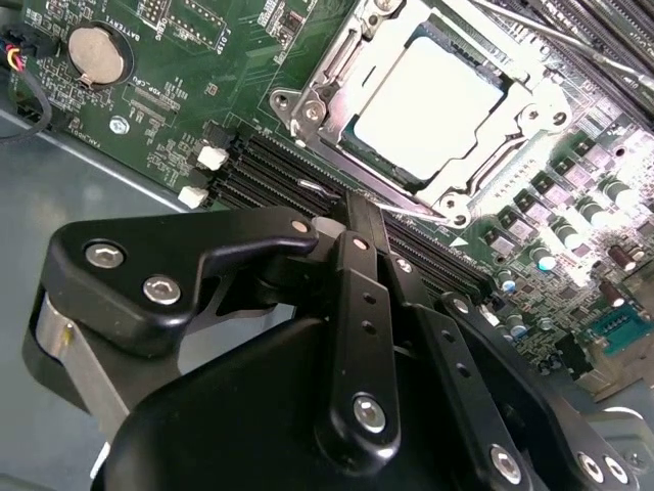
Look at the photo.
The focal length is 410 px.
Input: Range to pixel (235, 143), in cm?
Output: 15 centimeters or so.
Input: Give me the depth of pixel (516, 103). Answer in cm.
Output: It's about 15 centimeters away.
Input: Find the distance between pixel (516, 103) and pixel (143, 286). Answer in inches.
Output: It comes to 6 inches.
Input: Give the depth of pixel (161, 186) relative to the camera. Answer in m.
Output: I'd say 0.18 meters.
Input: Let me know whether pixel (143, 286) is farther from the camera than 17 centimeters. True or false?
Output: false
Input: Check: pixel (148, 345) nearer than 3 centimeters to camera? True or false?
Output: false
